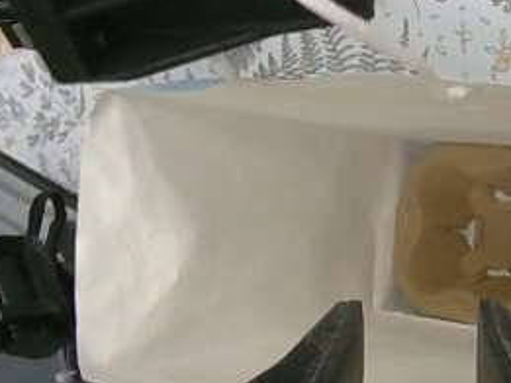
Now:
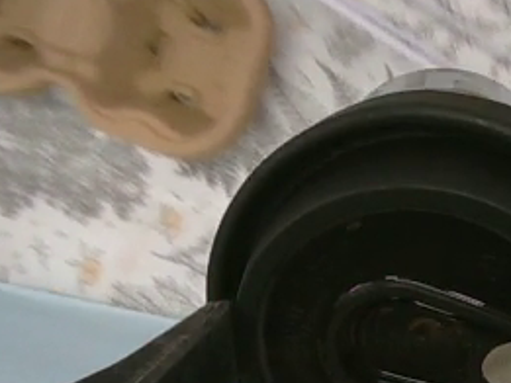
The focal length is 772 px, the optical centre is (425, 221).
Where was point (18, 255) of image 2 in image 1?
[442, 37]
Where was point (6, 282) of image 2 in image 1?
[426, 61]
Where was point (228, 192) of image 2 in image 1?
out of view
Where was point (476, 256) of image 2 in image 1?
moved
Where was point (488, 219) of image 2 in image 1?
moved
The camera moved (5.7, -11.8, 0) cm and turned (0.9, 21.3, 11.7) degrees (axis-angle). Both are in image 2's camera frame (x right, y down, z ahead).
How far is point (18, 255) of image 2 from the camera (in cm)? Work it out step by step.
In image 1: (442, 37)
Lens distortion: small
Without the rotation = (442, 37) rotated by (-0.9, -21.3, -11.7) degrees = (105, 68)
Shift in y = 68 - 255 = -187 px
Pixels from centre = 68 - 221 = -153 px
Depth = (focal length * move down - pixels from centre * move ahead) / shift = (772 * (-11.8) - (-153) * 0) / (-187) = (-9109.6 - 0) / (-187) = -9109.6 / (-187) = 48.7 cm
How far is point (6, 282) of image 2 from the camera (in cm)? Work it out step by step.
In image 1: (426, 61)
Lens distortion: small
Without the rotation = (426, 61) rotated by (-0.9, -21.3, -11.7) degrees = (92, 96)
Shift in y = 96 - 282 = -186 px
Pixels from centre = 96 - 221 = -125 px
Depth = (focal length * move down - pixels from centre * move ahead) / shift = (772 * (-11.8) - (-125) * 0) / (-186) = (-9109.6 - 0) / (-186) = -9109.6 / (-186) = 49.0 cm
